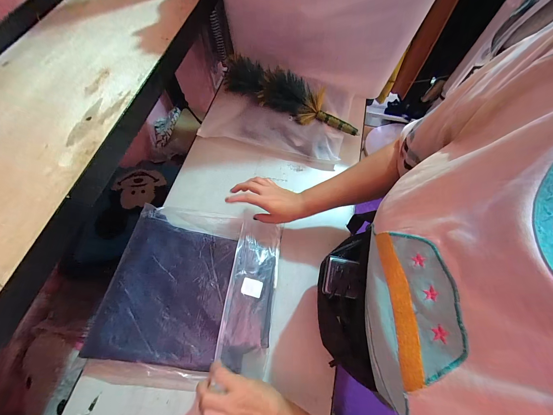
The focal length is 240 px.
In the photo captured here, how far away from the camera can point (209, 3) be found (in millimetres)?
669

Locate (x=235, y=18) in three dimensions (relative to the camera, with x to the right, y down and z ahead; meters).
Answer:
(-0.121, -0.553, 0.708)

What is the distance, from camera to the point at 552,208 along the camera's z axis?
151 mm

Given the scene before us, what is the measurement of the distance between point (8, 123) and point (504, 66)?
2.453ft

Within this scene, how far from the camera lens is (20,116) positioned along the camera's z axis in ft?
1.508

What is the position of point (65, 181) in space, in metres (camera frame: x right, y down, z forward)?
(-0.353, -0.044, 0.403)

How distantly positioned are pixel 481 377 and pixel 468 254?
8.1 cm

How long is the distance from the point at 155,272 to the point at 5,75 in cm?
51.4

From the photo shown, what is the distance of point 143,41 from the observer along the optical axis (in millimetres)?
561

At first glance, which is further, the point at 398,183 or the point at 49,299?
the point at 49,299

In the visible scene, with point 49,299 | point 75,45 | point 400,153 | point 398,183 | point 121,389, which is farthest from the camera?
point 49,299

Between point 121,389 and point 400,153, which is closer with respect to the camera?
point 400,153

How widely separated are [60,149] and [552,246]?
2.075ft

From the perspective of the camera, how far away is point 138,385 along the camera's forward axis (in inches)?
16.91

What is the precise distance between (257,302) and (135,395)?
0.868 feet

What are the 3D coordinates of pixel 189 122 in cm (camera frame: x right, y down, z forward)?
(-42.5, -41.5, 118.2)

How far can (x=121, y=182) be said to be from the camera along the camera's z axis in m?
0.872

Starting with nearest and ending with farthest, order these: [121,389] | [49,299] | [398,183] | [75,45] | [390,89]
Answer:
[398,183] < [121,389] < [75,45] < [49,299] < [390,89]

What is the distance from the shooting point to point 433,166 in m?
0.245

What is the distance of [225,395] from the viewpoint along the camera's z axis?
352mm

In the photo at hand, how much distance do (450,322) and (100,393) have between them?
0.555 m

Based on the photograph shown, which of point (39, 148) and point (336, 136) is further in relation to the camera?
point (336, 136)

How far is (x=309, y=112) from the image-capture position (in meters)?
0.635
